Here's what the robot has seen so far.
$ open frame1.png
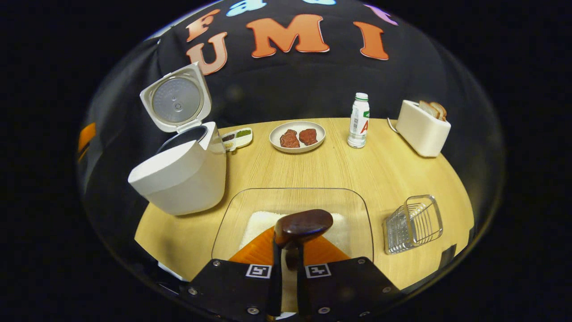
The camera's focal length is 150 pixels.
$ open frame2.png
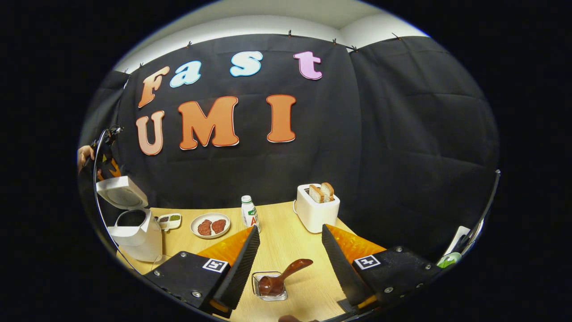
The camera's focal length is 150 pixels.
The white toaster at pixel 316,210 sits 456 millimeters from the camera.
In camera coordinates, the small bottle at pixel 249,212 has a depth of 474 millimeters.
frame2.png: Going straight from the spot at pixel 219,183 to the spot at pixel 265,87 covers 657 millimeters.
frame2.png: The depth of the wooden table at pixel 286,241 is 465 millimeters.
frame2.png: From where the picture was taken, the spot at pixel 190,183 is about 718 millimeters away.
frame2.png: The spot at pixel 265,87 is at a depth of 666 millimeters.
